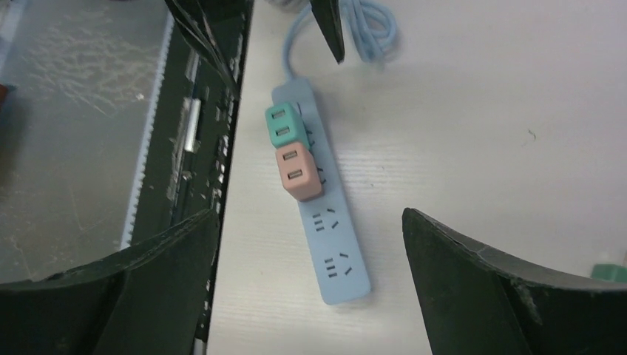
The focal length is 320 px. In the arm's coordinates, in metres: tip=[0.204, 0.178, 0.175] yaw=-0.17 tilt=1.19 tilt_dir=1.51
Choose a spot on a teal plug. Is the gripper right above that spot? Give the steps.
Teal plug: pixel (286, 126)
Where the gripper would land: (352, 242)
Error right in the picture ≈ -0.047 m
Error up in the picture ≈ 0.096 m
Picture right, in the arm's axes = (cos(yaw), sin(yaw)) = (cos(-0.17), sin(-0.17)) = (0.986, -0.169)
Picture up, in the arm's axes = (-sin(yaw), cos(yaw)) = (0.169, 0.986)
Move = error right · picture right + error up · picture up = -0.047 · (0.986, -0.169) + 0.096 · (0.169, 0.986) = (-0.030, 0.103) m
Goal = tip + move = (0.204, 0.178) + (-0.030, 0.103) = (0.174, 0.281) m
Length of the move = √((-0.030)² + 0.103²) = 0.107 m
Lined up (within 0.02 m)? 0.107 ≥ 0.02, so no
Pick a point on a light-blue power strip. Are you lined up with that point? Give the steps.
Light-blue power strip: pixel (325, 214)
Where the gripper would land: (352, 242)
Error right in the picture ≈ -0.023 m
Error up in the picture ≈ 0.026 m
Picture right, in the arm's axes = (cos(yaw), sin(yaw)) = (cos(-0.17), sin(-0.17)) = (0.986, -0.169)
Picture up, in the arm's axes = (-sin(yaw), cos(yaw)) = (0.169, 0.986)
Move = error right · picture right + error up · picture up = -0.023 · (0.986, -0.169) + 0.026 · (0.169, 0.986) = (-0.018, 0.030) m
Goal = tip + move = (0.204, 0.178) + (-0.018, 0.030) = (0.186, 0.208) m
Length of the move = √((-0.018)² + 0.030²) = 0.035 m
Lined up (within 0.02 m)? 0.035 ≥ 0.02, so no
